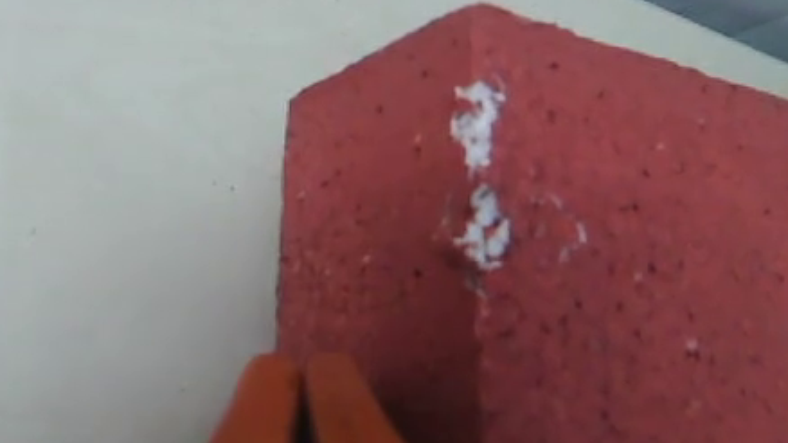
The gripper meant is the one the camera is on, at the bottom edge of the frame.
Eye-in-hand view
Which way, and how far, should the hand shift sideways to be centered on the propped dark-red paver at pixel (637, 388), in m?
right 0.05

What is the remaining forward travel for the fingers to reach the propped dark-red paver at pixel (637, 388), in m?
0.01

